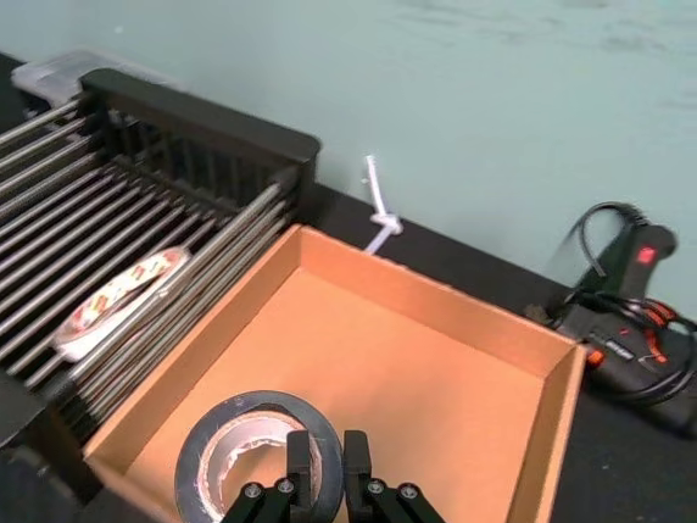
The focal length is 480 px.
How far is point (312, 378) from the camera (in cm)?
30.3
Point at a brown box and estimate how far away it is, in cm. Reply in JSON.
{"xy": [459, 389], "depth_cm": 30.2}
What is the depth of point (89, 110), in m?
0.39
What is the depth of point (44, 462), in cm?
20.1
